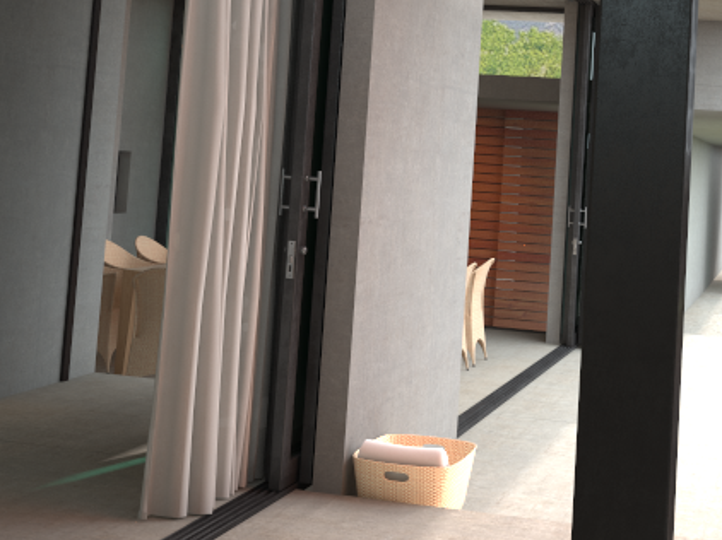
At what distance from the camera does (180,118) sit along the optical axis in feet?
18.4

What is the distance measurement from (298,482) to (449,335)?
1.87m

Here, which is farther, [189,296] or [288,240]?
[288,240]

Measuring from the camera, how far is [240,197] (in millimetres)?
5936

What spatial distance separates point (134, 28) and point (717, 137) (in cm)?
1341

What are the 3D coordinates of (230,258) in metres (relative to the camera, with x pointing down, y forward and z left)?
(-0.05, 5.97, 0.51)

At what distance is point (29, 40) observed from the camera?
785cm

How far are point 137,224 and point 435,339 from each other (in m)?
8.52

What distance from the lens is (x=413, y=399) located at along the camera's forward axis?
7436 mm

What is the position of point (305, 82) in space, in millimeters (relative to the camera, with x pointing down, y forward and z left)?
(-757, 6137, 228)

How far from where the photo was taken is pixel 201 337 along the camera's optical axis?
5777mm

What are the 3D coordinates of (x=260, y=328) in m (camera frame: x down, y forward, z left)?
(0.23, 6.33, 0.41)

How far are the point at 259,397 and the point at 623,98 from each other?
4.49 meters

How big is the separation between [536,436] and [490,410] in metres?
0.79

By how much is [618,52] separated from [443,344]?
19.8ft

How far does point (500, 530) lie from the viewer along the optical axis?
593 cm

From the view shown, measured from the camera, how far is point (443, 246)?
7.82 metres

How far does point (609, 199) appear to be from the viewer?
6.59ft

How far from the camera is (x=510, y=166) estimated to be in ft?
61.9

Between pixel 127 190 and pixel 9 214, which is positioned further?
pixel 127 190

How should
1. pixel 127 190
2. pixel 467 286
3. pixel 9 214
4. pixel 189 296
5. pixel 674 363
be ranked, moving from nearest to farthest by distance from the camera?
pixel 674 363 < pixel 189 296 < pixel 9 214 < pixel 467 286 < pixel 127 190

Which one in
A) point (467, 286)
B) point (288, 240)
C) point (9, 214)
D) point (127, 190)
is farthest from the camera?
point (127, 190)

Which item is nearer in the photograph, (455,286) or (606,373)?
(606,373)
